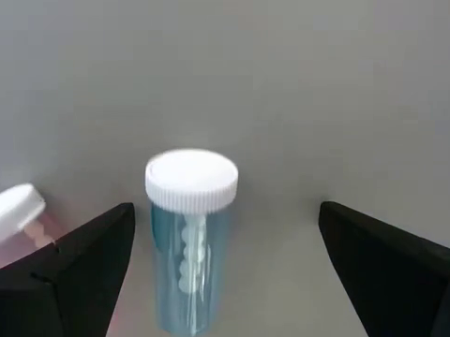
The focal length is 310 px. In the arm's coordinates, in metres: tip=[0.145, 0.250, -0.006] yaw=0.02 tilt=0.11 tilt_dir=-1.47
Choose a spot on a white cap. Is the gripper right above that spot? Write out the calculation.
White cap: pixel (0, 216)
Spot straight below the gripper: (235, 217)
Gap right in the image ≈ -0.071 m
Gap up in the image ≈ 0.011 m
Image right, in the arm's axes = (cos(yaw), sin(yaw)) = (cos(0.02), sin(0.02)) = (1.000, 0.020)
Image up, in the arm's axes = (-sin(yaw), cos(yaw)) = (-0.020, 1.000)
Move = gap right × image right + gap up × image up = -0.071 × (1.000, 0.020) + 0.011 × (-0.020, 1.000) = (-0.071, 0.010) m
Goal = tip + move = (0.145, 0.250) + (-0.071, 0.010) = (0.074, 0.260) m
Distance to move = √((-0.071)² + 0.010²) = 0.072 m
Lined up (within 0.02 m)? 0.072 ≥ 0.02, so no
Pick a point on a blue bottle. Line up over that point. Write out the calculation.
Blue bottle: pixel (190, 174)
Spot straight below the gripper: (235, 217)
Gap right in the image ≈ -0.015 m
Gap up in the image ≈ 0.023 m
Image right, in the arm's axes = (cos(yaw), sin(yaw)) = (cos(0.02), sin(0.02)) = (1.000, 0.020)
Image up, in the arm's axes = (-sin(yaw), cos(yaw)) = (-0.020, 1.000)
Move = gap right × image right + gap up × image up = -0.015 × (1.000, 0.020) + 0.023 × (-0.020, 1.000) = (-0.015, 0.023) m
Goal = tip + move = (0.145, 0.250) + (-0.015, 0.023) = (0.130, 0.273) m
Distance to move = √((-0.015)² + 0.023²) = 0.027 m
Lined up already (within 0.02 m)? 0.027 ≥ 0.02, so no
